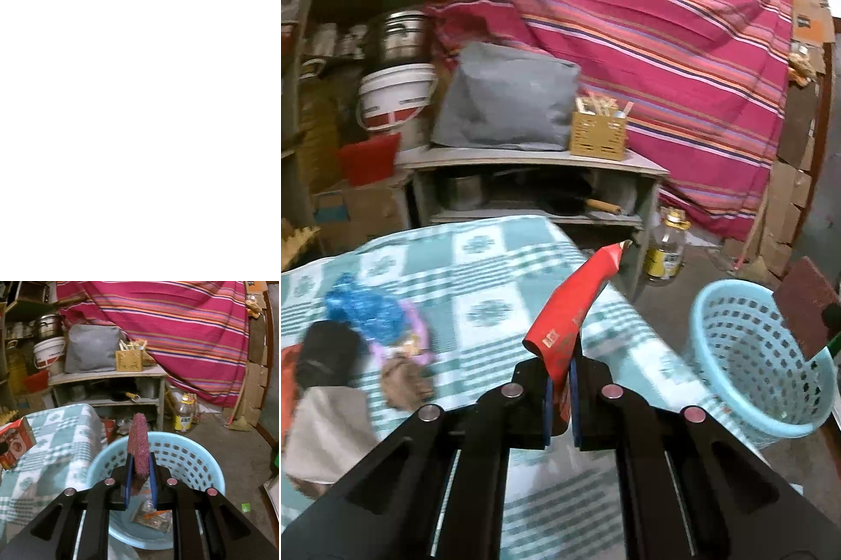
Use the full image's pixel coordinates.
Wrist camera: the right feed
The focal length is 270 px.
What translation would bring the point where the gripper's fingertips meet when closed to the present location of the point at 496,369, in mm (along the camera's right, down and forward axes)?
(-59, 50, 99)

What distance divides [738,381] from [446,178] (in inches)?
37.20

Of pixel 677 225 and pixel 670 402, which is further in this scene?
pixel 677 225

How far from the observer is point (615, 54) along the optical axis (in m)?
0.737

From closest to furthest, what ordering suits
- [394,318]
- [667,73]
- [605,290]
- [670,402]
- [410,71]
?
[670,402] → [394,318] → [605,290] → [410,71] → [667,73]

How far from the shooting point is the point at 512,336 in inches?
10.38

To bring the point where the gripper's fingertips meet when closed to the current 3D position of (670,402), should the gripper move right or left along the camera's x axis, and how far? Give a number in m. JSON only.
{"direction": "right", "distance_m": 0.096}

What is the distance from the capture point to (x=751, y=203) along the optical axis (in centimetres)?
123.5

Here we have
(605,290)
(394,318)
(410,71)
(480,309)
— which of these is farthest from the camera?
(410,71)

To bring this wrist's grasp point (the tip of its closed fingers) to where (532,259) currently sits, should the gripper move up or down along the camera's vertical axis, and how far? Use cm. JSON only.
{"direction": "up", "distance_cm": 6.1}

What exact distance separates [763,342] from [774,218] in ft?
4.650

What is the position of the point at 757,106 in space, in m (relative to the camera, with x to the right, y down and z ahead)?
(1.006, -0.881, 0.853)

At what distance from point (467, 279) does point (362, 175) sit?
1.941ft

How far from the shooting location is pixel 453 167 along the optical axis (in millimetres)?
767

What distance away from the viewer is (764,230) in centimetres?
126.8

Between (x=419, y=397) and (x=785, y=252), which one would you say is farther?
(x=785, y=252)

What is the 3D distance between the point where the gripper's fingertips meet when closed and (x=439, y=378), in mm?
151

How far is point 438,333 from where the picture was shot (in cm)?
25.7

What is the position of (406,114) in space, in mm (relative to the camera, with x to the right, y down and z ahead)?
(-524, -557, 658)

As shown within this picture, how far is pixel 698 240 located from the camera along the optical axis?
145.2cm

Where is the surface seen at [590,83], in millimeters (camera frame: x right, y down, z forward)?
(113, -748, 808)

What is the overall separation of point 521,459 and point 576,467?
4.2 cm

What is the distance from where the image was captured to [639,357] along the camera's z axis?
0.247 meters

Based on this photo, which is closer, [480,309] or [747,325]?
[480,309]

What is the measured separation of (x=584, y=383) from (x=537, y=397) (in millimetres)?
16

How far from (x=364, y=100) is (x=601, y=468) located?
1.145 meters

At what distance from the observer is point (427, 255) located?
0.366 meters
